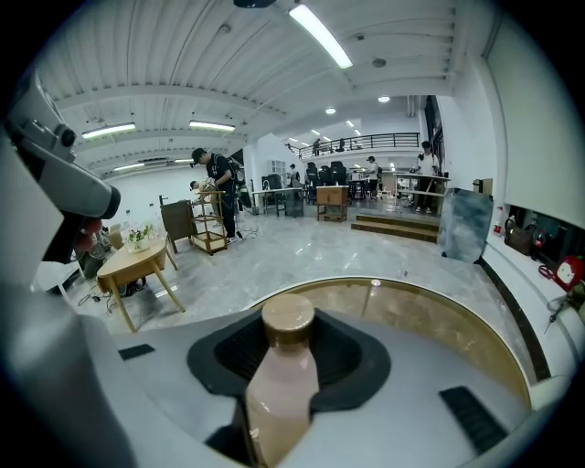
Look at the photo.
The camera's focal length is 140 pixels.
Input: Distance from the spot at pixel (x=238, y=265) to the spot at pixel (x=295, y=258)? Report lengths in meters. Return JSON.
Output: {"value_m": 0.60}
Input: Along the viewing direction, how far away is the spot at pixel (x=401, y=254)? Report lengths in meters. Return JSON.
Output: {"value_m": 1.30}
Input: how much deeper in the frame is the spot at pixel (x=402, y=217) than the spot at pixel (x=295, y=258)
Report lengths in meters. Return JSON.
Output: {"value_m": 0.66}
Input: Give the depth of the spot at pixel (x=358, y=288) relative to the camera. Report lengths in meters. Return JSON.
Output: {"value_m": 0.34}
